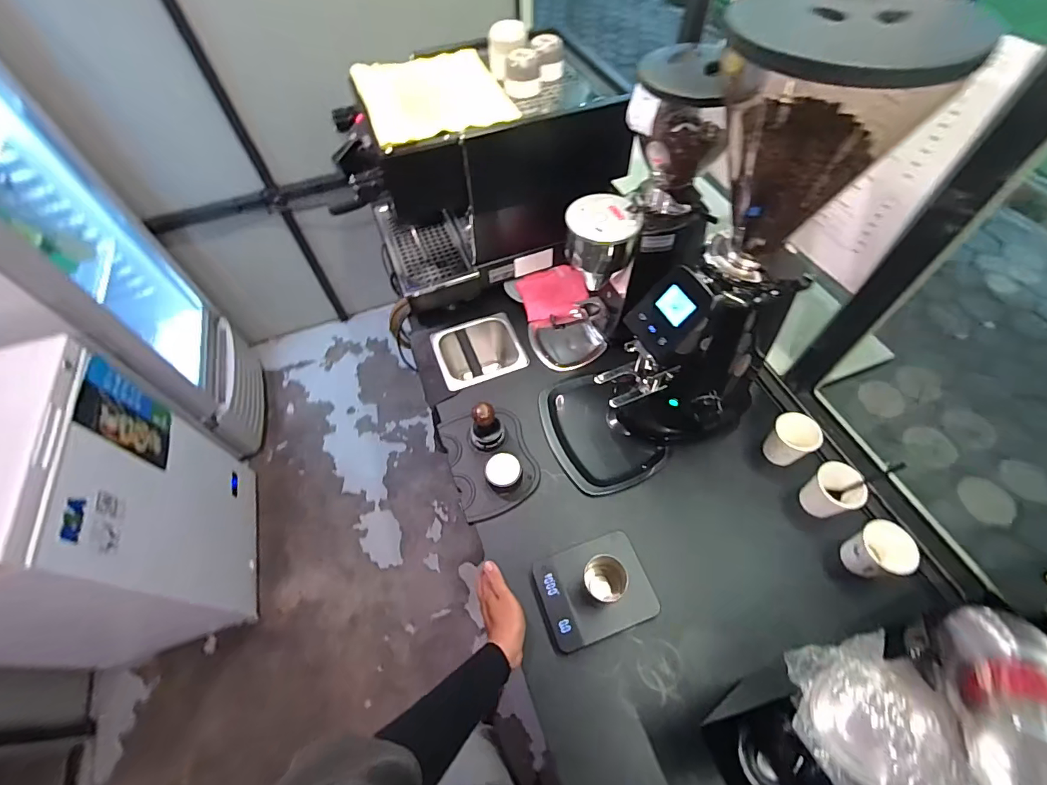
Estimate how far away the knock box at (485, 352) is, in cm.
98.7
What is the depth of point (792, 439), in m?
0.715
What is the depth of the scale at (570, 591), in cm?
66.0
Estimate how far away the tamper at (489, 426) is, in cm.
77.6
